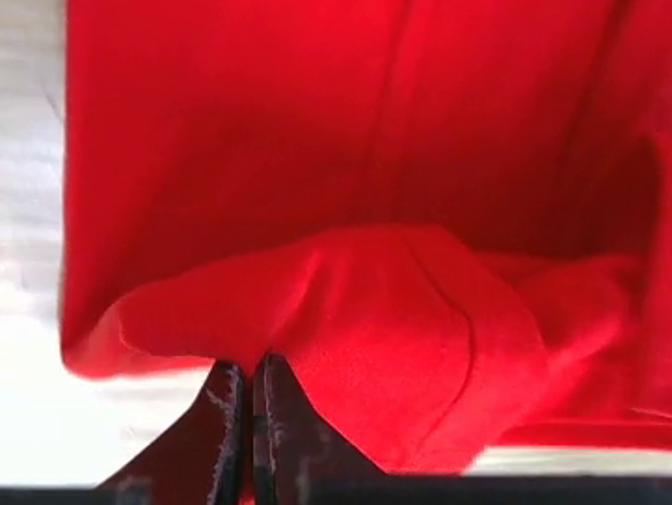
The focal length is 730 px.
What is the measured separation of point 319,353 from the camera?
15.3cm

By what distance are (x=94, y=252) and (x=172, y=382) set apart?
6.8 cm

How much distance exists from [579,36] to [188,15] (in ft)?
0.399

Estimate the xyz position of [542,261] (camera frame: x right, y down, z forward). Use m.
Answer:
(0.067, 0.003, 0.248)

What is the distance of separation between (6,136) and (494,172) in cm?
15.1

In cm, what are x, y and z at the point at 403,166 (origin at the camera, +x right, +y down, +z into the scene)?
(2.1, -2.7, 23.3)

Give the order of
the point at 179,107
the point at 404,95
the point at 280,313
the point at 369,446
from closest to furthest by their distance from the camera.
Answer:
the point at 280,313
the point at 369,446
the point at 179,107
the point at 404,95

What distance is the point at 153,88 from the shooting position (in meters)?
0.195

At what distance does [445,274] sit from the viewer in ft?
0.577

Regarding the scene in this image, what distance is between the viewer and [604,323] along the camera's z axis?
20.0 cm

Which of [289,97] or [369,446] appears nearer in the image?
[369,446]

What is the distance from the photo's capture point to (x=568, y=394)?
0.224 meters

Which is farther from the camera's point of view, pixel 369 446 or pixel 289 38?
pixel 289 38

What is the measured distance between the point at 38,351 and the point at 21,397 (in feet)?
0.070

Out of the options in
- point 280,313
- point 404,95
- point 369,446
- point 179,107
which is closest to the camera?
point 280,313

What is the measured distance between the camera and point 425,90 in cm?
22.4

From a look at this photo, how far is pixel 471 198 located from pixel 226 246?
0.084 m

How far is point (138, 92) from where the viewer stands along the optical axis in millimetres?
194

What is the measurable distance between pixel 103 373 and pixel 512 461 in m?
0.192

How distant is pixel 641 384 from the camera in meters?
0.215

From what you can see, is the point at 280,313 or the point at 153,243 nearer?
the point at 280,313

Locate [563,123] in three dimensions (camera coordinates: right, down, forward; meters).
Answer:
(0.074, -0.042, 0.247)

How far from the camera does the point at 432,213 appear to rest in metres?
0.244
